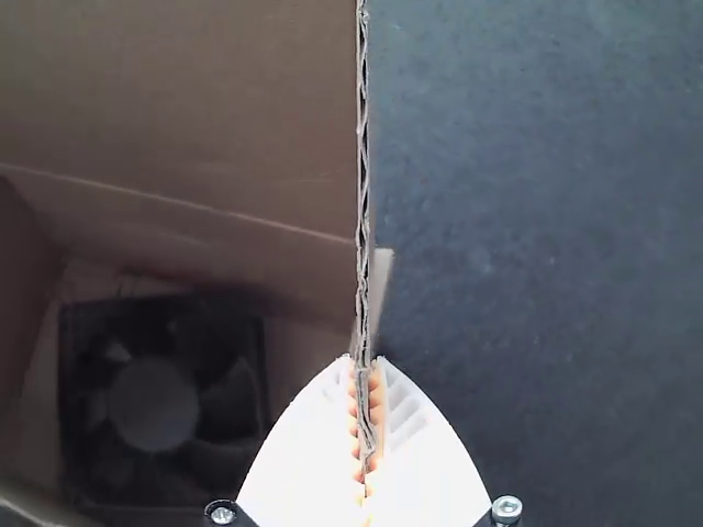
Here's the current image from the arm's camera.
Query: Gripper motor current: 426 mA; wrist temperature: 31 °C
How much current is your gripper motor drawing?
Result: My gripper motor is drawing 426 mA.
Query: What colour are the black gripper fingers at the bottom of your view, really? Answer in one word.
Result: White
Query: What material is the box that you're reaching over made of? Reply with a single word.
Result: Cardboard
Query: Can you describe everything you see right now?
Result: My white gripper fingers are closed around the edge of a piece of corrugated cardboard, which looks like the wall of a box. To the left is the brown inside of the box, with a black fan lying at the bottom. To the right is a plain dark bluish-grey surface.
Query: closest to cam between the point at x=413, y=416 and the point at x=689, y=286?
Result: The point at x=413, y=416 is the nearer one.
